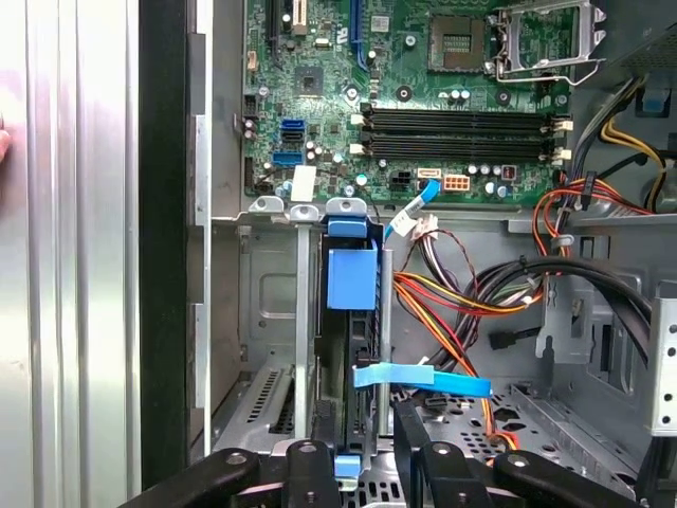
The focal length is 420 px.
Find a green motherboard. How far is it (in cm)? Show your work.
Location: (325, 58)
Endpoints: (245, 97), (567, 104)
Size in the image = √((567 − 245)² + (104 − 97)²) = 322 px
Physical size ≈ 24.0 cm
Distance from the camera = focal length × physical size / size in the image = 420 × 24.0 / 322 = 31.3 cm
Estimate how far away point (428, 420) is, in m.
0.28
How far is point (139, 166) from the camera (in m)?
0.16
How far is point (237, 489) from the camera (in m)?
0.10
